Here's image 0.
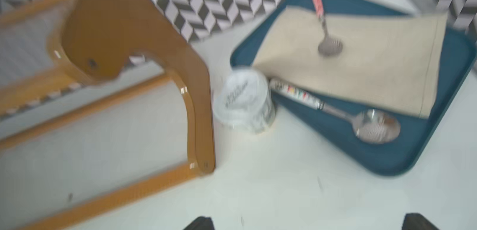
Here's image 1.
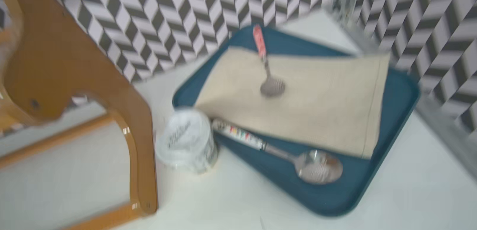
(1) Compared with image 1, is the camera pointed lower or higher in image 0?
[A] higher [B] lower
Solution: B
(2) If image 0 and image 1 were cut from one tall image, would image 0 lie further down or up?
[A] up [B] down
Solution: B
